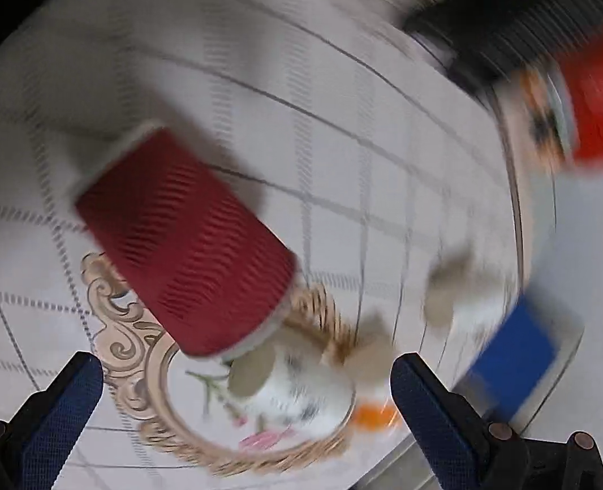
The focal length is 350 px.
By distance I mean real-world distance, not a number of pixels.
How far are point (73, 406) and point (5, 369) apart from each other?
0.206m

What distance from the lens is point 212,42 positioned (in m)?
0.201

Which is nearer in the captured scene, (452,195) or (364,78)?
(364,78)

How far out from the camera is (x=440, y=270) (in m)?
0.396

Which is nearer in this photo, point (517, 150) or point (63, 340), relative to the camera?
point (63, 340)

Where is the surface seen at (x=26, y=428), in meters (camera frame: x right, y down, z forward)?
(-0.064, 0.045, 0.056)

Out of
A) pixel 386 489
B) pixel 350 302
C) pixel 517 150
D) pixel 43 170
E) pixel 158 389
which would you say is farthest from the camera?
pixel 386 489

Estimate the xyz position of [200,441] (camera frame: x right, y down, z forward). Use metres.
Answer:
(-0.097, 0.202, 0.307)

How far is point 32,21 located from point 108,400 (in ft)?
0.984

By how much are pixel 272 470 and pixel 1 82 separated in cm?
48.8

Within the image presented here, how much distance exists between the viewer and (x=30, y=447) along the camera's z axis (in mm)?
51

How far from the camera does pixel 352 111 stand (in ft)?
0.887

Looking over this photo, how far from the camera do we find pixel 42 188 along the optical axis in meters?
0.175

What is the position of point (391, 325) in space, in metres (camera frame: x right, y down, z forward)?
(0.104, 0.090, 0.381)

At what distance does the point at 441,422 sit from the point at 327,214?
22.2 centimetres

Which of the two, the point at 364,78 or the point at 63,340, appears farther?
the point at 364,78

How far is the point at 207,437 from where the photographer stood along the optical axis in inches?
12.19

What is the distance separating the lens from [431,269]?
38.6 centimetres

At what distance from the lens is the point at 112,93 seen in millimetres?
181

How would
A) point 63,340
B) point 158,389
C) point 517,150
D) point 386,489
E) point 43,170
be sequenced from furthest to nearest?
point 386,489
point 517,150
point 158,389
point 63,340
point 43,170

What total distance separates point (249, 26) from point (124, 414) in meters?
0.333

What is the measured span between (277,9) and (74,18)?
0.463 ft

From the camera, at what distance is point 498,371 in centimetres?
84.4
